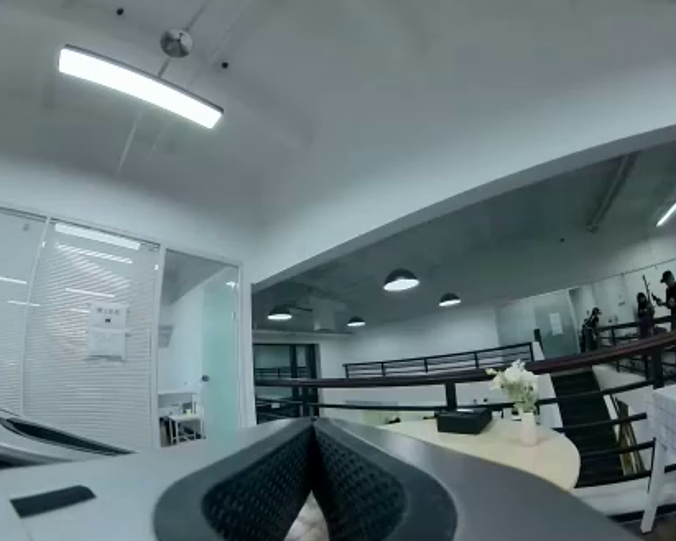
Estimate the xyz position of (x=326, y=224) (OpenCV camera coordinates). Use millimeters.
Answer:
(-97, -398, 2135)

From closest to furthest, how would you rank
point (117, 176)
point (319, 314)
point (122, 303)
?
point (122, 303)
point (117, 176)
point (319, 314)

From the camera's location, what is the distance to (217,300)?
2.606 m

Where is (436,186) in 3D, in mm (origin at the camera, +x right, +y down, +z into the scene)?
(652, -562, 1588)

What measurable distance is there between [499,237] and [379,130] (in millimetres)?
3986

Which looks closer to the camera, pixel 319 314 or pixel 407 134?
pixel 407 134

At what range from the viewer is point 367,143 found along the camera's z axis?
6.707ft

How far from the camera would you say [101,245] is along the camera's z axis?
1.496 m

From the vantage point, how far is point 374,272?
222.06 inches

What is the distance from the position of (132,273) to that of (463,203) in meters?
2.526

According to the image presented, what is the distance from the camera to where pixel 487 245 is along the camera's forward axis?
4986mm

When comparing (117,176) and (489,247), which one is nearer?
(117,176)

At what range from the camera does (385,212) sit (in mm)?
1790

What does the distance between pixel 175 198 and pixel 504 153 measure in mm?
2698

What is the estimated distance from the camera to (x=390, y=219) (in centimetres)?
175.3

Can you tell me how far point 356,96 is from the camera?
2.132 metres

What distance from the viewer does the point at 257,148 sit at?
2.479 meters

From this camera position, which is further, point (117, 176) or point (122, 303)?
point (117, 176)

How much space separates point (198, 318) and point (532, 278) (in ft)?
20.553

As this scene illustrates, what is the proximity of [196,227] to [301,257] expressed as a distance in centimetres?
110.1

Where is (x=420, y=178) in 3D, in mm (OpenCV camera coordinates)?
(571, -644, 1675)

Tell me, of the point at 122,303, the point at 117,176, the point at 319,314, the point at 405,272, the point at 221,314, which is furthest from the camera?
the point at 319,314

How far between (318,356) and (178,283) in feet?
14.854
